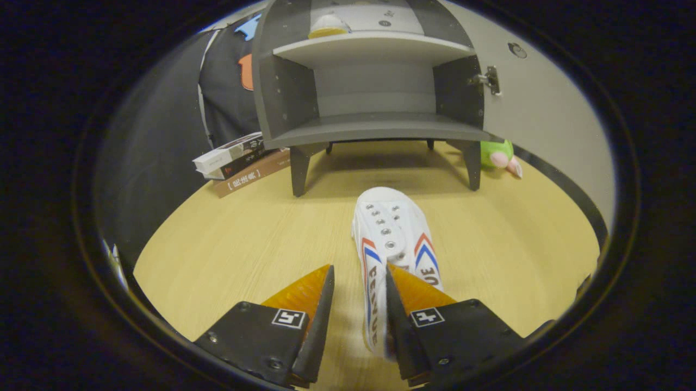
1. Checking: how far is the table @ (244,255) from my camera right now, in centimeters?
21.7 centimeters
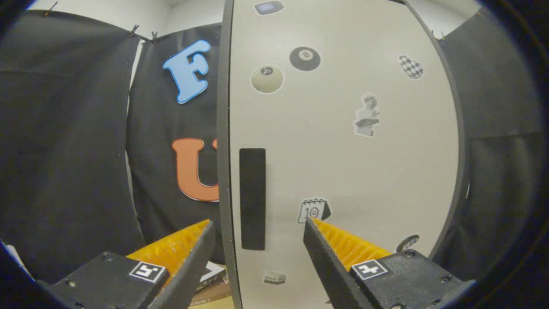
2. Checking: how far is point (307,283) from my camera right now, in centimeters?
26.4 centimeters
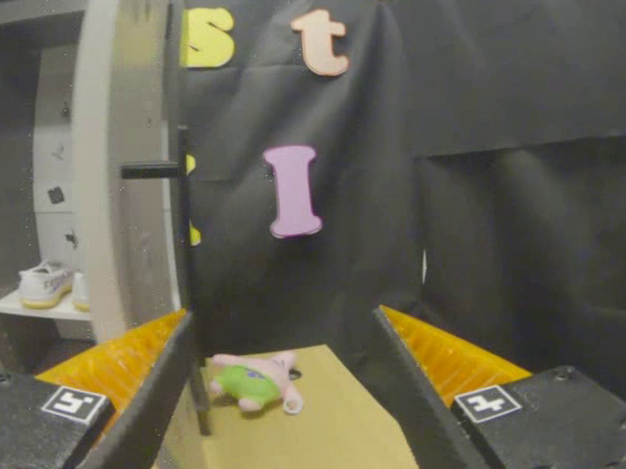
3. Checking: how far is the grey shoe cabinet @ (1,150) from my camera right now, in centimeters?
47.0 centimeters
